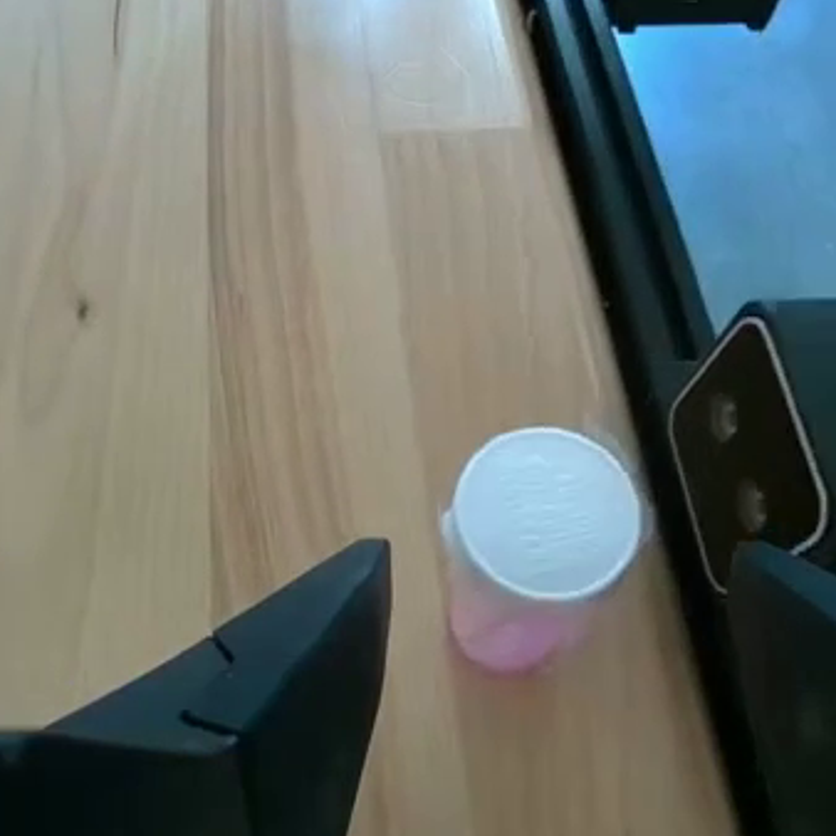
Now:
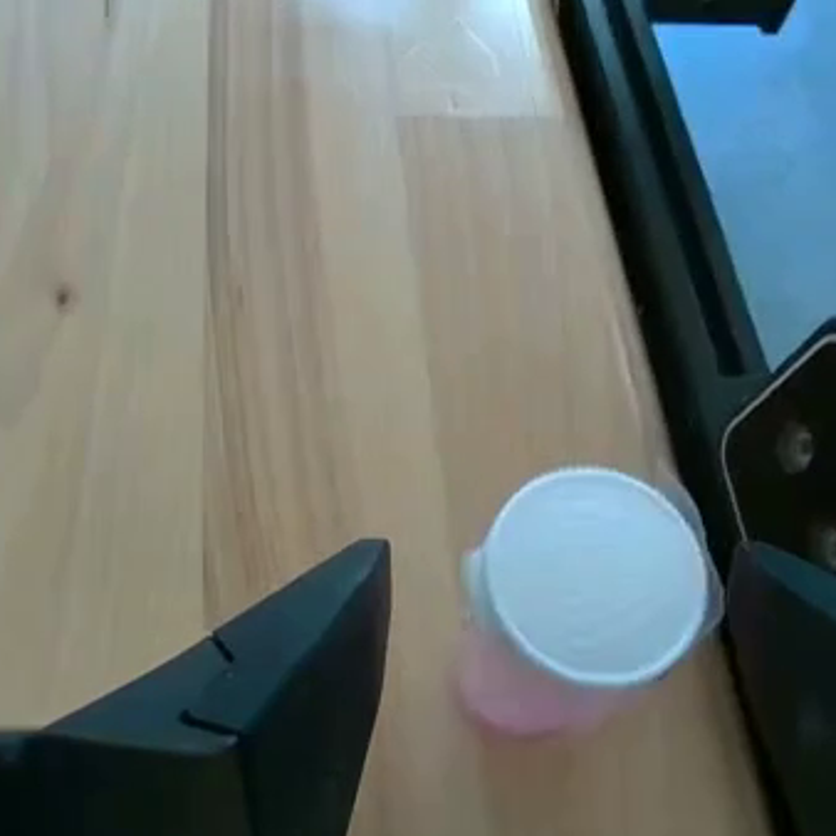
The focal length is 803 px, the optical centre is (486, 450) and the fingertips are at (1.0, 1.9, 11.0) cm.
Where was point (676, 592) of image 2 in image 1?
[617, 522]
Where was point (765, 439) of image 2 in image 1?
[704, 413]
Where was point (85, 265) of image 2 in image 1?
[101, 281]
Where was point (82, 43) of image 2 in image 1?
[93, 77]
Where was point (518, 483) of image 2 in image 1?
[479, 445]
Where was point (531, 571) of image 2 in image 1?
[494, 515]
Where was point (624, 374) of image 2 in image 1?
[588, 361]
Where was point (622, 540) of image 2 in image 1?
[570, 484]
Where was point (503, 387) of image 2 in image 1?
[476, 374]
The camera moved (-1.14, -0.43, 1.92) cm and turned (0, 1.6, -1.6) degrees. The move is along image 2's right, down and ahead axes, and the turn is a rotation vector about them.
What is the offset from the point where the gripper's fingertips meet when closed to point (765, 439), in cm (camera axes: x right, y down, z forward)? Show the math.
In image 1: (704, 413)
Lens distortion: small
With the camera's turn undone = (704, 413) rotated by (0, -1.6, 1.6) degrees = (681, 419)
Parallax in x = 681 − 765 = -84 px
Pixels from centre = 681 − 486 = 195 px
Depth = (focal length × move right − pixels from centre × move ahead) / parallax = (803 × (-1.14) − 195 × 1.92) / (-84) = (-915.42 − 374.4) / (-84) = -1289.82 / (-84) = 15.4 cm
Right of the camera = (x − centre x) × depth / focal length = (765 − 486) × 15.4 / 803 = 5.4 cm
Down from the camera = (y − centre y) × depth / focal length = (439 − 450) × 15.4 / 803 = -0.2 cm
Offset = (right, down, depth) − fingertips = (5.4, -0.2, 15.4) − (1.0, 1.9, 11.0) = (4.4, -2.1, 4.4) cm
If I closed now, would that point be between the fingertips? no
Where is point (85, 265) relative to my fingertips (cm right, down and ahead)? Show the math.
In image 1: (101, 281)
Lens distortion: small
With the camera's turn undone = (101, 281) rotated by (0, -1.6, 1.6) degrees = (78, 268)
Parallax in x = 78 − 85 = -7 px, too small to triangulate
Depth by eye ≈ 17.7 cm
Right of the camera = (x − centre x) × depth / focal length = (85 − 486) × 17.7 / 803 = -8.8 cm
Down from the camera = (y − centre y) × depth / focal length = (265 − 450) × 17.7 / 803 = -4.1 cm
Offset = (right, down, depth) − fingertips = (-8.8, -4.1, 17.7) − (1.0, 1.9, 11.0) = (-9.8, -6.0, 6.7) cm
If I closed now, would that point be between the fingertips? no
